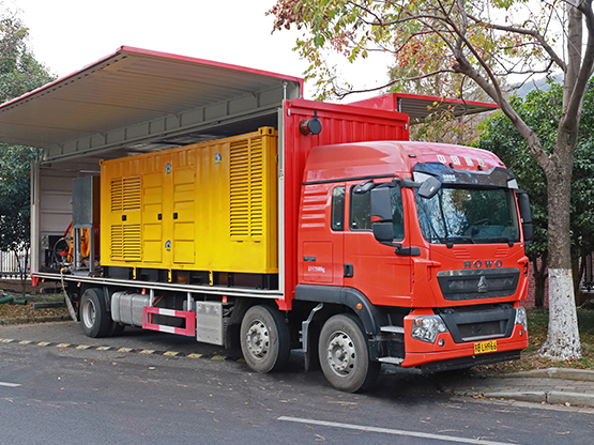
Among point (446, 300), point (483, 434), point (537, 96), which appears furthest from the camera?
point (537, 96)

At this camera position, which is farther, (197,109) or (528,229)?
(197,109)

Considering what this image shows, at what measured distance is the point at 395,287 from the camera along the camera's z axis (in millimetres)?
7581

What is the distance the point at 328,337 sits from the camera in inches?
326

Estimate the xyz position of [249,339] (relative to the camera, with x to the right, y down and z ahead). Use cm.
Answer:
(-65, 162, 946)

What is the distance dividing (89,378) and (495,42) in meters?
7.61

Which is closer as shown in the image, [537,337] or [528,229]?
[528,229]

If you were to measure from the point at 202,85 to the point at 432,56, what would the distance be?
3.93 metres

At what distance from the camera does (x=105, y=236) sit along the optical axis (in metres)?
12.9

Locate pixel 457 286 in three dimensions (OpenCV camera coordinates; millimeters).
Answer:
(1801, 715, 7711)

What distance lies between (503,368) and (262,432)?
13.8ft

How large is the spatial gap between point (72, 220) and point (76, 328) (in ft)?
7.61

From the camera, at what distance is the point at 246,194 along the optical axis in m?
9.45

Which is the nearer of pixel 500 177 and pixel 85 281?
pixel 500 177

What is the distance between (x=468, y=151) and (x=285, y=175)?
7.60 feet

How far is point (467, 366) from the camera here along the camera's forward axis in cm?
783

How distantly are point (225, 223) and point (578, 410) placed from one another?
514 cm

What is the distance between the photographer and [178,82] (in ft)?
31.1

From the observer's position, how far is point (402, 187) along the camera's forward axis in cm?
771

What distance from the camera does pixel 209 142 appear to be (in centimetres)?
1028

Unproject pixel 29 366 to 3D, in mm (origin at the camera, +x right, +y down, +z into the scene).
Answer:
(-3843, 2067, 9727)

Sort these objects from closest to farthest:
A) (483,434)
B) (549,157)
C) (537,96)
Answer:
(483,434) < (549,157) < (537,96)

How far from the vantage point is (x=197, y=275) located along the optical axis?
10.6 metres
